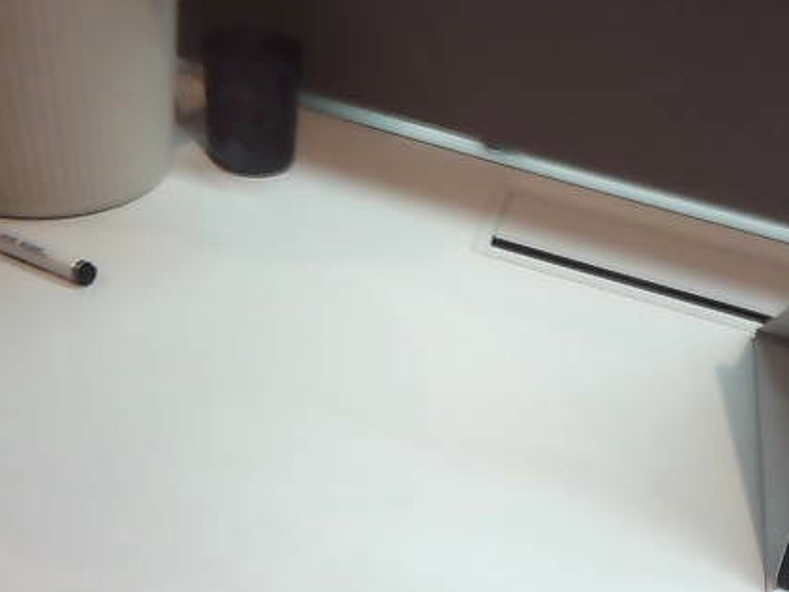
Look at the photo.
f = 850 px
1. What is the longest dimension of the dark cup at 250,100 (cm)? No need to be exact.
12 cm.
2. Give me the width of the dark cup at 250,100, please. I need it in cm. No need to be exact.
8 cm.
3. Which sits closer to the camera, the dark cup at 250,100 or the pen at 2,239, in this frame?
The pen.
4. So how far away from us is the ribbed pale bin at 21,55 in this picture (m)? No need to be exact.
0.53 m.
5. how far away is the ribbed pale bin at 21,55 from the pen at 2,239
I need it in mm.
125 mm.
